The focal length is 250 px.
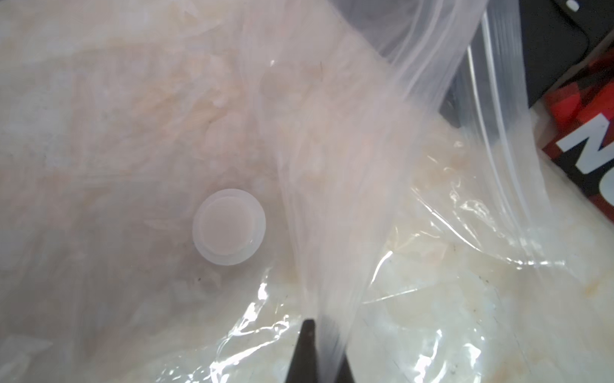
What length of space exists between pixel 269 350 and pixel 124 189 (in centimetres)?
17.0

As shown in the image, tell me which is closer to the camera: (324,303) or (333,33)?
(324,303)

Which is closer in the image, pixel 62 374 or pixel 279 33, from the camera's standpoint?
pixel 62 374

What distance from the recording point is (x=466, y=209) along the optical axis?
203 mm

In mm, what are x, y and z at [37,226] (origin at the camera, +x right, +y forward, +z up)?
(-218, 214, -27)

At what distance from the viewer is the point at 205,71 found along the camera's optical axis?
24.0 cm

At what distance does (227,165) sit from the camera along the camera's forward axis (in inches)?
8.62

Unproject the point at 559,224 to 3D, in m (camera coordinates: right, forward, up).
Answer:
(0.205, 0.198, -0.025)

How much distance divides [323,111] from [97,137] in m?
0.201

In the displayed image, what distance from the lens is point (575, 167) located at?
0.197 meters

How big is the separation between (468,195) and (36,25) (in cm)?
43.4

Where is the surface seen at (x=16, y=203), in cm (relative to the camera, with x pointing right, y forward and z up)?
(-24.1, 21.9, -0.9)

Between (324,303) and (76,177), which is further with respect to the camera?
(76,177)

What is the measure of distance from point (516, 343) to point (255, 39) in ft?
1.060

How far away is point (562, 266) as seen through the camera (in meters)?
0.192

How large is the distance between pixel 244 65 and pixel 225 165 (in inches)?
3.70

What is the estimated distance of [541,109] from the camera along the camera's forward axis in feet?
0.720

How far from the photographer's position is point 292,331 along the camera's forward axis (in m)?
0.190

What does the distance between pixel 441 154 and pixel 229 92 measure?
0.639 ft

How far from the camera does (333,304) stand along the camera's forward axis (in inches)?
7.62

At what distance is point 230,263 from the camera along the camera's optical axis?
7.95 inches
